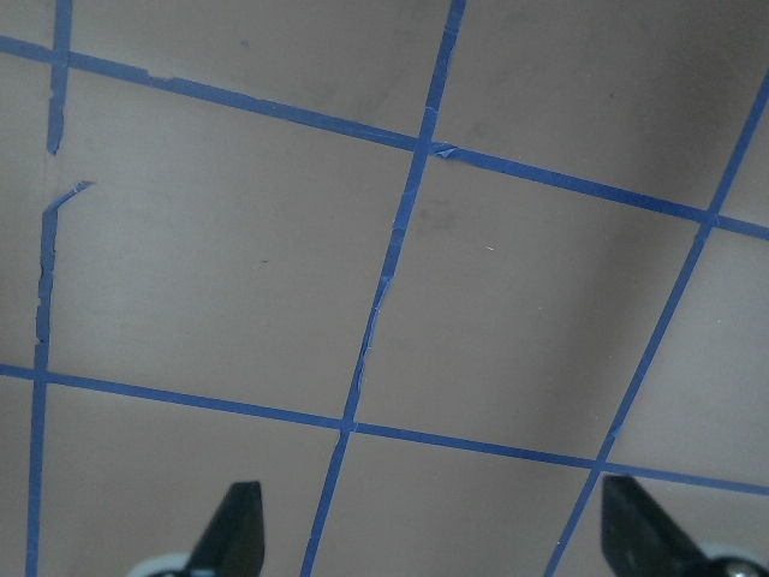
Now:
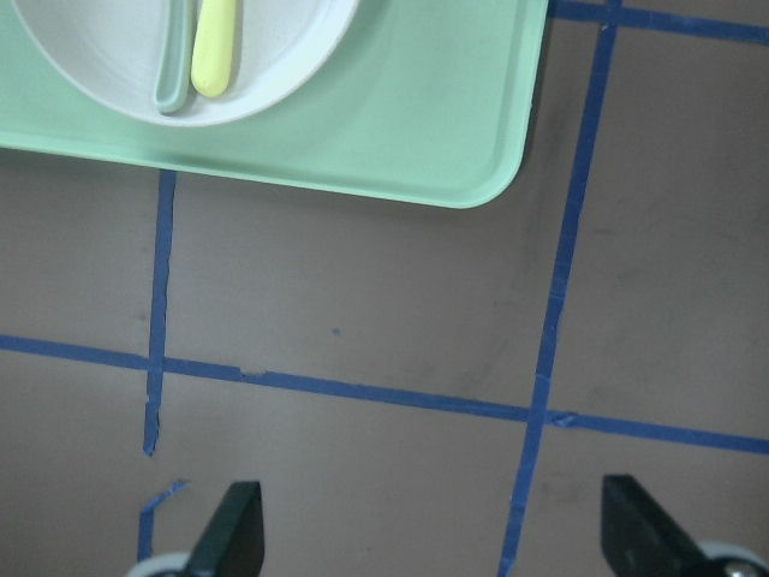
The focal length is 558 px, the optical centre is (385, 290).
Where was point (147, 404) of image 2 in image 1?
[51, 100]
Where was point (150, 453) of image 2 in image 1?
[54, 152]
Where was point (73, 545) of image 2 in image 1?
out of view
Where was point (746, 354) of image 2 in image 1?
[602, 105]
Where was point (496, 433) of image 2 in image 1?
[386, 159]
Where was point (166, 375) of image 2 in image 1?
[71, 71]
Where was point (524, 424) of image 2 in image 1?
[411, 153]
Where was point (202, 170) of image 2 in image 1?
out of view
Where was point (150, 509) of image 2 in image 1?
[53, 208]
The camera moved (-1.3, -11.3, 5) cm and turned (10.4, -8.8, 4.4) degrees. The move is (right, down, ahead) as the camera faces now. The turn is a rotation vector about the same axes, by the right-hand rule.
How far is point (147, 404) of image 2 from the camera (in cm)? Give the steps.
In image 1: (51, 100)
Lens distortion: small
With the camera's turn undone = (51, 100) rotated by (-10.4, 8.8, -4.4) degrees = (160, 237)
Disparity in y = 237 − 404 = -167 px
Pixels from centre = 237 − 290 = -53 px
Depth = (focal length × move down − pixels from centre × move ahead) ÷ disparity = (558 × (-11.3) − (-53) × 5) ÷ (-167) = (-6305.4 − (-265)) ÷ (-167) = -6040.4 ÷ (-167) = 36.2 cm
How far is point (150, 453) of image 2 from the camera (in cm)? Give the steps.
In image 1: (54, 152)
Lens distortion: small
With the camera's turn undone = (54, 152) rotated by (-10.4, 8.8, -4.4) degrees = (162, 282)
Disparity in y = 282 − 453 = -171 px
Pixels from centre = 282 − 290 = -8 px
Depth = (focal length × move down − pixels from centre × move ahead) ÷ disparity = (558 × (-11.3) − (-8) × 5) ÷ (-171) = (-6305.4 − (-40)) ÷ (-171) = -6265.4 ÷ (-171) = 36.6 cm
